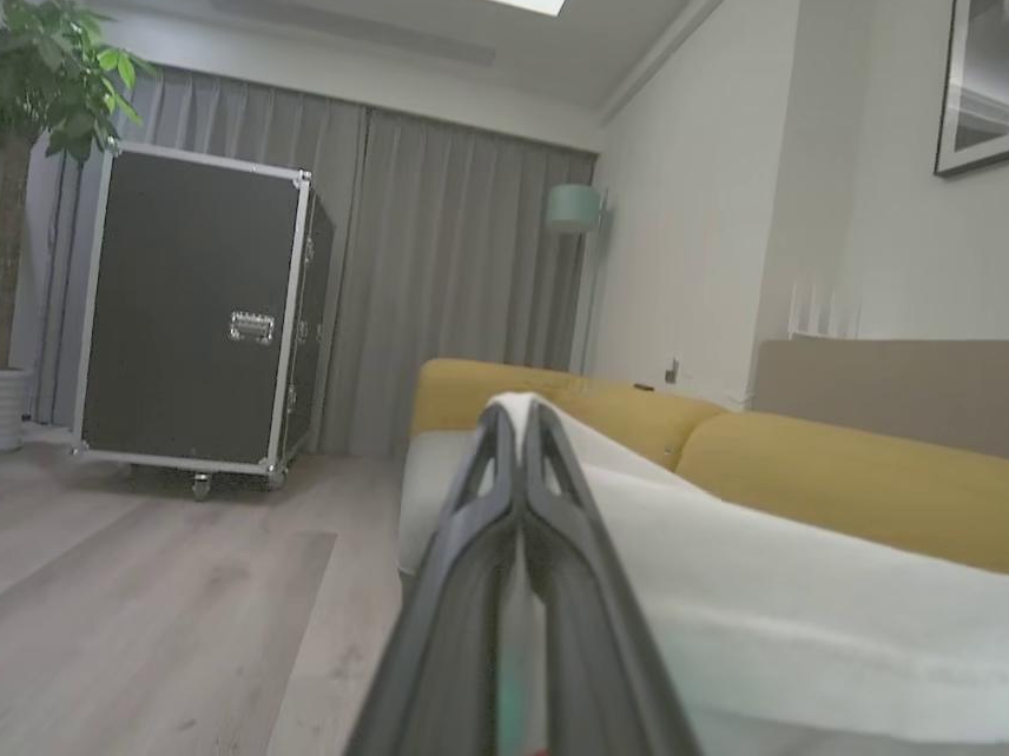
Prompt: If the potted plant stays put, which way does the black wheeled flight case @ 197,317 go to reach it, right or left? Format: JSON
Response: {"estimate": "left"}

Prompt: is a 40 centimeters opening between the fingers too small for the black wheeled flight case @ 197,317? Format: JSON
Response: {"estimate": true}

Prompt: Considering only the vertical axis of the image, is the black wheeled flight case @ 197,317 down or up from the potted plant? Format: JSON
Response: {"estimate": "down"}

